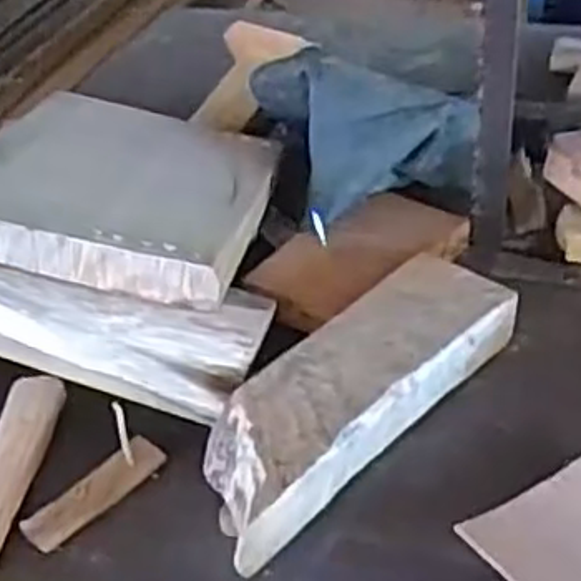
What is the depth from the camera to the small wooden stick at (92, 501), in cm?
43.9
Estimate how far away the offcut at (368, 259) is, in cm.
54.0
